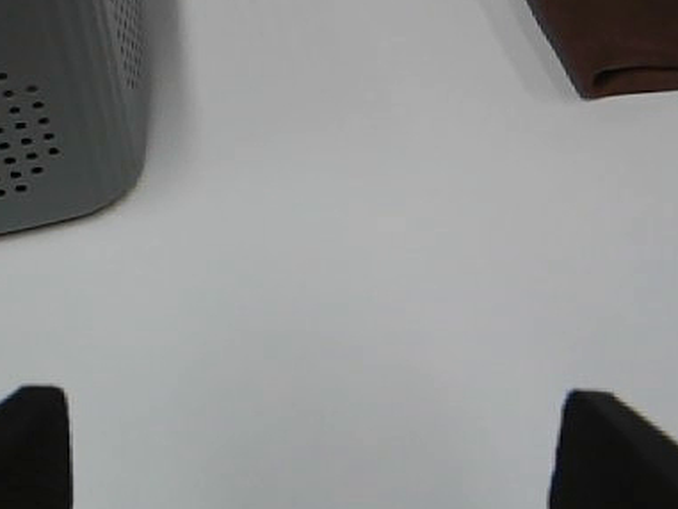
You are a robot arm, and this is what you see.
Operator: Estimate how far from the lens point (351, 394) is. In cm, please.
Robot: About 40.9 cm from the camera.
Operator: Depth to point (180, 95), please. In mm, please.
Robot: Looks like 536 mm.
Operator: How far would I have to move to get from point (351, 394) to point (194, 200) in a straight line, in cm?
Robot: roughly 14.7 cm
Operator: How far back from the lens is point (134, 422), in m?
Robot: 0.399 m from the camera.
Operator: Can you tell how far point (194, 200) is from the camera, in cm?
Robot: 48.3 cm or so.
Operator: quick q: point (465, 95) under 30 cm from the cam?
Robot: Nope.
